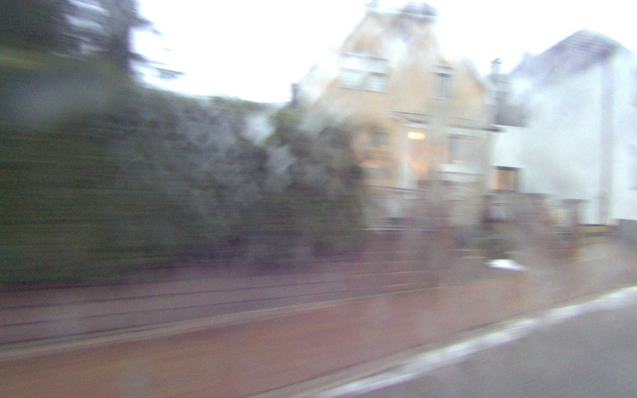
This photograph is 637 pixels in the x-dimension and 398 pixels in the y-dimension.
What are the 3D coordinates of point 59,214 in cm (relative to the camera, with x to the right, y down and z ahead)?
(-222, 13, 310)

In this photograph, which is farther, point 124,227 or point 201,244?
point 201,244

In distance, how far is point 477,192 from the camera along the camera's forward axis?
12146 millimetres

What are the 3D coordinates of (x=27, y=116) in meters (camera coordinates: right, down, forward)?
(-2.41, -0.66, 3.02)

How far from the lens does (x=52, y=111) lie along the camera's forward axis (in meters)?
3.10

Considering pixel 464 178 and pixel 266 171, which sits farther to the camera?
pixel 464 178

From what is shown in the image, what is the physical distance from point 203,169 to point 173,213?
53cm

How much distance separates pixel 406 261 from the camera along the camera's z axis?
569 cm

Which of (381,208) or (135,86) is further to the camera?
(381,208)

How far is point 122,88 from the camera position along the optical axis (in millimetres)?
3398

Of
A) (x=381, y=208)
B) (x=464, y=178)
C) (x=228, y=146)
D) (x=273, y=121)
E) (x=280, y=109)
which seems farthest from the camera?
(x=464, y=178)

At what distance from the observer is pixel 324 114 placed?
4.98 m

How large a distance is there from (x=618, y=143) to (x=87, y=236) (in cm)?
1354

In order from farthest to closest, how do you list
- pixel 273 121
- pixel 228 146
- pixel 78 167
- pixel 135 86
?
1. pixel 273 121
2. pixel 228 146
3. pixel 135 86
4. pixel 78 167

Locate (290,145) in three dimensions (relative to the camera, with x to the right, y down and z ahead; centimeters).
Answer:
(-34, -63, 435)

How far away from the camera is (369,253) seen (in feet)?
17.4

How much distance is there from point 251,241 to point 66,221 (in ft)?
5.67

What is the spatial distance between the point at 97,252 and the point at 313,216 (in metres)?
2.31

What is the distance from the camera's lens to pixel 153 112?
11.7 ft

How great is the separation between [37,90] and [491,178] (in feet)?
46.4

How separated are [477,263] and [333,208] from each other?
17.1ft

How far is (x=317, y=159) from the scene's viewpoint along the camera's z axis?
4.56 m

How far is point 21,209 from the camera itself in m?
2.97
